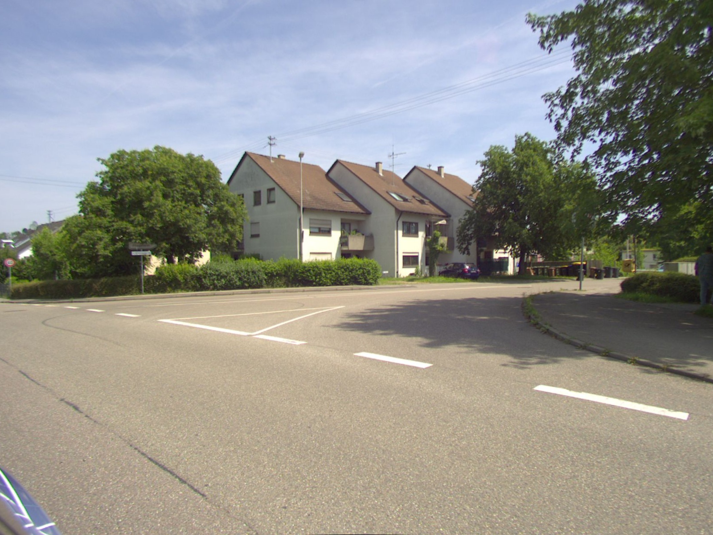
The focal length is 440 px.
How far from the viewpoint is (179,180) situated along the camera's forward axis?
28426mm

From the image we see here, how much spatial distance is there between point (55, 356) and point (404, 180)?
1684 inches

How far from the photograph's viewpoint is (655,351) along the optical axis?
717cm

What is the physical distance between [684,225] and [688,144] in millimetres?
1498

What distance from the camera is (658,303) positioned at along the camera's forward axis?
1410cm

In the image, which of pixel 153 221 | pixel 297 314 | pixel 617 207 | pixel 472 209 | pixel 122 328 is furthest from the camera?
pixel 472 209

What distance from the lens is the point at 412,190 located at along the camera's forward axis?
47106mm

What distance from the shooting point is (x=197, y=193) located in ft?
94.0

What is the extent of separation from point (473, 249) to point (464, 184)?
1183 centimetres

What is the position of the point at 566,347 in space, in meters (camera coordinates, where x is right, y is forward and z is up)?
(3.71, 7.81, -1.37)

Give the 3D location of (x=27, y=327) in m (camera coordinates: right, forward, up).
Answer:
(-8.94, 12.20, -1.59)

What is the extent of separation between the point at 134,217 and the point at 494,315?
2332 cm

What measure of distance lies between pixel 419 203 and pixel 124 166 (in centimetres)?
2654

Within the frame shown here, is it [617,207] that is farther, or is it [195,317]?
[195,317]

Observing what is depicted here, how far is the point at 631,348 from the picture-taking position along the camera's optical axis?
733 centimetres

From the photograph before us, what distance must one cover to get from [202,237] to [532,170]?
2488 cm

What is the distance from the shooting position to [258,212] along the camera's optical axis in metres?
39.1

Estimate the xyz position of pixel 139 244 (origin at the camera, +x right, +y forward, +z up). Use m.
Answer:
(-12.60, 26.04, 1.30)

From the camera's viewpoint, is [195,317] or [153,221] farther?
[153,221]

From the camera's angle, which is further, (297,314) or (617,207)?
(297,314)

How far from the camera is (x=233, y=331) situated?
10.4m

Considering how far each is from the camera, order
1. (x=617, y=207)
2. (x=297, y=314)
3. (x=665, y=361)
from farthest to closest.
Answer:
(x=297, y=314)
(x=617, y=207)
(x=665, y=361)

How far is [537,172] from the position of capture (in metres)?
32.2
